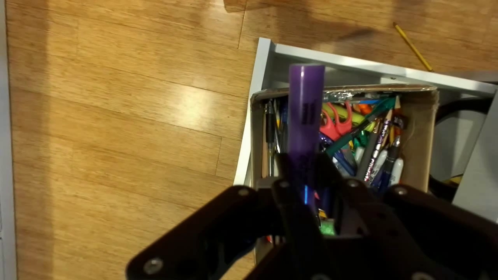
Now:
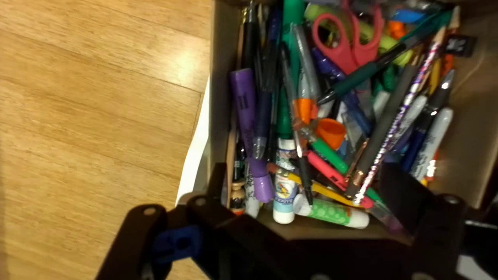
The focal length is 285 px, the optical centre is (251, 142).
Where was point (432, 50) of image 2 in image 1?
[386, 124]
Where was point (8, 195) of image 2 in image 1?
[56, 234]
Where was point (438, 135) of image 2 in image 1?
[397, 175]
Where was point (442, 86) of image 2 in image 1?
[395, 145]
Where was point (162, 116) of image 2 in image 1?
[189, 158]
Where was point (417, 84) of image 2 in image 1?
[379, 144]
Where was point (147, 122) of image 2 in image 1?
[177, 164]
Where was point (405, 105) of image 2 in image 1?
[374, 157]
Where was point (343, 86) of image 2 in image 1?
[333, 147]
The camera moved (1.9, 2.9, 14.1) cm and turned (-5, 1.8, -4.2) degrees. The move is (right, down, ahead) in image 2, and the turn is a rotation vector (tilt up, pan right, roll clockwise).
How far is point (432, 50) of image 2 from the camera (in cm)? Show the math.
Match in image 1: (386, 124)
Lens distortion: small
Without the rotation = (386, 124) rotated by (5, -1.8, 4.2) degrees = (378, 109)
Parallax in y = 109 - 50 = 59 px
Pixels from centre = 109 - 142 = -33 px
Depth = (focal length · move down - pixels from centre · move ahead) / parallax = (285 · 2.9 - (-33) · 14.1) / 59 = (826.5 - (-465.3)) / 59 = 1291.8 / 59 = 21.9 cm
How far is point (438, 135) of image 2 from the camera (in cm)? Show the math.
Match in image 1: (397, 175)
Lens distortion: small
Without the rotation = (397, 175) rotated by (5, -1.8, 4.2) degrees = (383, 160)
Parallax in x = 383 - 438 = -55 px
Pixels from centre = 383 - 251 = 132 px
Depth = (focal length · move right - pixels from centre · move ahead) / parallax = (285 · 1.9 - 132 · 14.1) / (-55) = (541.5 - 1861.2) / (-55) = -1319.7 / (-55) = 24.0 cm
